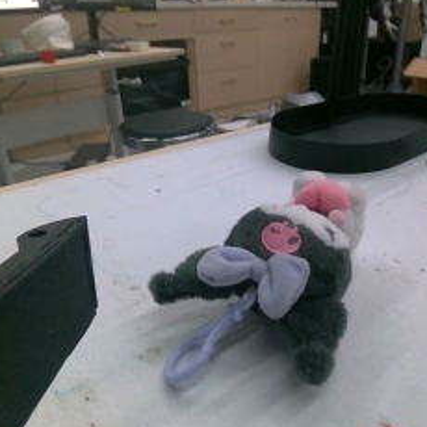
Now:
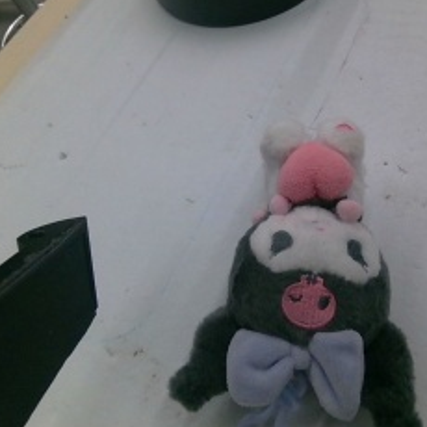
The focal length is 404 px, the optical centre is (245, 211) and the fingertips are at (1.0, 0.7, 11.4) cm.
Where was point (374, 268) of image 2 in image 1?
[340, 244]
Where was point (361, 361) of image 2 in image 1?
[303, 278]
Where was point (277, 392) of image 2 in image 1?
[234, 279]
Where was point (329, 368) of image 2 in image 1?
[276, 272]
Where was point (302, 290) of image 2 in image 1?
[281, 228]
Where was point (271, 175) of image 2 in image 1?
[293, 194]
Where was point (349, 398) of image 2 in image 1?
[282, 294]
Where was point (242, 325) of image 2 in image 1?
[228, 247]
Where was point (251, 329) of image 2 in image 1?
[232, 245]
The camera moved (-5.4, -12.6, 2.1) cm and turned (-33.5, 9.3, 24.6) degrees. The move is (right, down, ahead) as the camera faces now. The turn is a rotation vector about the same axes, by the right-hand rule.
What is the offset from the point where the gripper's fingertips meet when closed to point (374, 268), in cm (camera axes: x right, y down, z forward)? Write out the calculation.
Match in image 1: (340, 244)
Lens distortion: small
Without the rotation = (340, 244) rotated by (33.5, -9.3, -24.6) degrees = (232, -38)
Parallax in y = -38 − 268 = -306 px
Pixels from centre = -38 − 211 = -249 px
Depth = (focal length × move down − pixels from centre × move ahead) ÷ parallax = (404 × (-12.6) − (-249) × 2.1) ÷ (-306) = (-5090.4 − (-522.9)) ÷ (-306) = -4567.5 ÷ (-306) = 14.9 cm
Right of the camera = (x − centre x) × depth ÷ focal length = (374 − 245) × 14.9 ÷ 404 = 4.8 cm
Down from the camera = (y − centre y) × depth ÷ focal length = (268 − 211) × 14.9 ÷ 404 = 2.1 cm
From the fingertips = (right, down, depth) − fingertips = (4.8, 2.1, 14.9) − (1.0, 0.7, 11.4) = (3.8, 1.4, 3.5) cm
Between the fingers? no
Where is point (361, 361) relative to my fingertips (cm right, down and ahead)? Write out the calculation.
Match in image 1: (303, 278)
Lens distortion: small
Without the rotation = (303, 278) rotated by (33.5, -9.3, -24.6) degrees = (209, 19)
Parallax in y = 19 − 361 = -342 px
Pixels from centre = 19 − 211 = -192 px
Depth = (focal length × move down − pixels from centre × move ahead) ÷ parallax = (404 × (-12.6) − (-192) × 2.1) ÷ (-342) = (-5090.4 − (-403.2)) ÷ (-342) = -4687.2 ÷ (-342) = 13.7 cm
Right of the camera = (x − centre x) × depth ÷ focal length = (361 − 245) × 13.7 ÷ 404 = 3.9 cm
Down from the camera = (y − centre y) × depth ÷ focal length = (361 − 211) × 13.7 ÷ 404 = 5.1 cm
From the fingertips = (right, down, depth) − fingertips = (3.9, 5.1, 13.7) − (1.0, 0.7, 11.4) = (2.9, 4.4, 2.3) cm
Between the fingers? no
